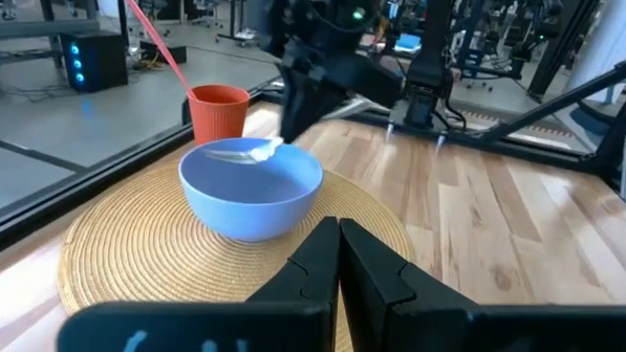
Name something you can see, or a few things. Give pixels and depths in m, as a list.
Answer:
- orange cup [218,113]: 0.435 m
- woven mat [132,251]: 0.335 m
- silver fork [245,156]: 0.418 m
- blue bowl [252,190]: 0.416 m

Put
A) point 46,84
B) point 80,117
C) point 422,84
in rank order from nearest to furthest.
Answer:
point 422,84
point 80,117
point 46,84

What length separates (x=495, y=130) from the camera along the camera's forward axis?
70.1 centimetres

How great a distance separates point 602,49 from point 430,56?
14.142 feet

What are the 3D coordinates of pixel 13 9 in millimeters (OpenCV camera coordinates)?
(-2844, -1577, 3198)

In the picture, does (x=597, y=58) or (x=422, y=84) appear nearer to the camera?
(x=422, y=84)

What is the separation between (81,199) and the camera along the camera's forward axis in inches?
15.64

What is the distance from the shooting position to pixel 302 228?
1.310ft

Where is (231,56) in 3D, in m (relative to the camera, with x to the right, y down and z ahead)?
(-1.067, -1.567, 4.422)

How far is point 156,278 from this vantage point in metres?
0.309

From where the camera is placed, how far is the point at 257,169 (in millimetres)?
423

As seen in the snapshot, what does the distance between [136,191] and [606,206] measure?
28.23 inches

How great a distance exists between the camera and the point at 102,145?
2348 millimetres

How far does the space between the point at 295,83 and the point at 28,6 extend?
14.195 feet

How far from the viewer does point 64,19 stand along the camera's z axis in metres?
3.482

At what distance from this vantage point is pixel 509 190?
56.3 cm

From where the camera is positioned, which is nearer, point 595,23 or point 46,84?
point 46,84

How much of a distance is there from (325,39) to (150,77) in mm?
4151
